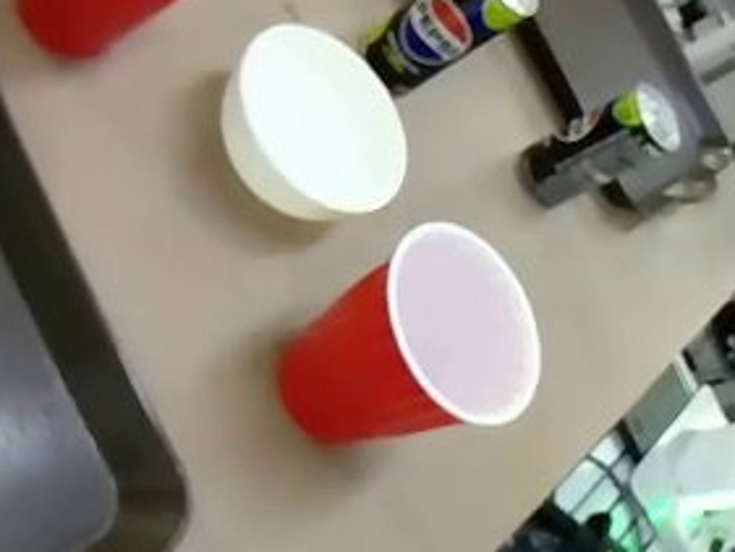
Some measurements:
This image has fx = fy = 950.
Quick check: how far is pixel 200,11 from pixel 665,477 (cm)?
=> Just about 82.8 cm.
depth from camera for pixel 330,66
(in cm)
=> About 57.2 cm.
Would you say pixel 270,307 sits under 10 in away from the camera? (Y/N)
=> N
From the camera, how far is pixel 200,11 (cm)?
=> That's 57.1 cm.
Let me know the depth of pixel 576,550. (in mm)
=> 918 mm, roughly.
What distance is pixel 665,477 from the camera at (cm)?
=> Maybe 111.2 cm.
